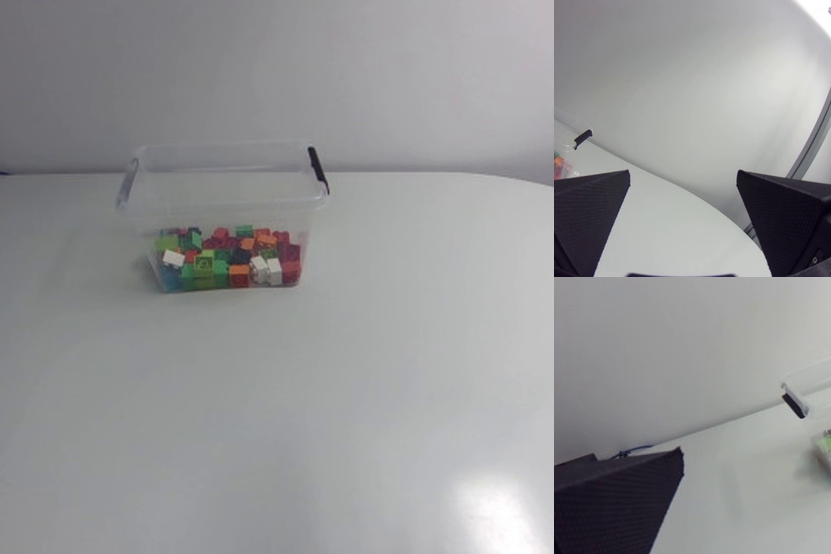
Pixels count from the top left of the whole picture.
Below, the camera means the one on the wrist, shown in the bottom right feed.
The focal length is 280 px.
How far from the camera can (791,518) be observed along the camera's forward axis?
0.431 meters

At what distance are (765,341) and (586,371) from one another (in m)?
0.555

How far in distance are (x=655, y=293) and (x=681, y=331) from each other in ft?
0.420

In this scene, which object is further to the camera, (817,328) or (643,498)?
(817,328)

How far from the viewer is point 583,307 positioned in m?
0.762

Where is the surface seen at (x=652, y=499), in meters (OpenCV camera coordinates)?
(-0.014, 0.026, 0.087)

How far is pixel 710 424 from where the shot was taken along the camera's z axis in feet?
2.888

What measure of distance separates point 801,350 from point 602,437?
2.304ft

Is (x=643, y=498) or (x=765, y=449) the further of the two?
(x=765, y=449)

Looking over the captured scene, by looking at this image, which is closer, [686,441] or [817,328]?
[817,328]

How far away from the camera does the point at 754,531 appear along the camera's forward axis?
17.51 inches

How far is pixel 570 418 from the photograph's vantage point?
3.026 ft

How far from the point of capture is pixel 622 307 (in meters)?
0.754

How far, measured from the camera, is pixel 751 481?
564 mm

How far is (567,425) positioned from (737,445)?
60.6cm

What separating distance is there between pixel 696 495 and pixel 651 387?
37.6 cm

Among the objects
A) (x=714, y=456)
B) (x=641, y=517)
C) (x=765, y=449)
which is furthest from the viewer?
(x=714, y=456)

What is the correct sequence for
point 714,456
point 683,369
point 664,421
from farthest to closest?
point 664,421 > point 683,369 > point 714,456

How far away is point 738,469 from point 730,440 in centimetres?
13.6

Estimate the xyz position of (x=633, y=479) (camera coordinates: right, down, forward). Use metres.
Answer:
(-0.017, 0.018, 0.078)

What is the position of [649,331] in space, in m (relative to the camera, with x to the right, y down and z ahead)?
(-0.128, -0.231, 0.777)

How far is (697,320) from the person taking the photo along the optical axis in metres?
0.751

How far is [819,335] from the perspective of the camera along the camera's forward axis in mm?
731
